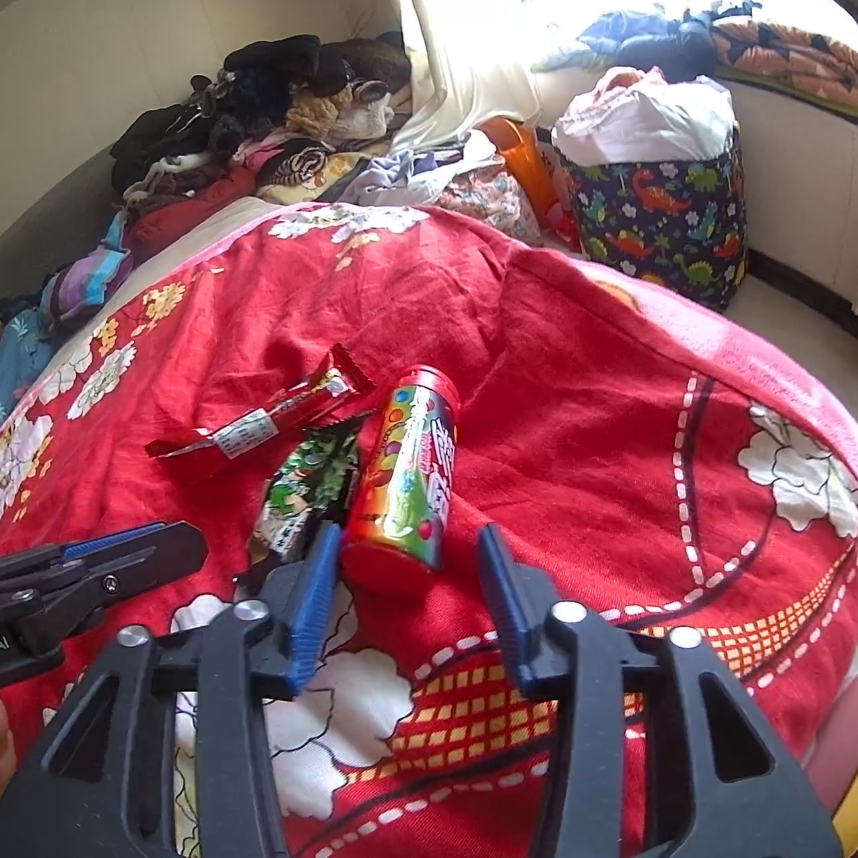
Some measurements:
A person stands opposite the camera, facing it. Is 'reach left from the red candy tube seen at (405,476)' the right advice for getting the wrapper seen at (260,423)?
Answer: no
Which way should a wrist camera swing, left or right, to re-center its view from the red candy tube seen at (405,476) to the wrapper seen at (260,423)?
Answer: left
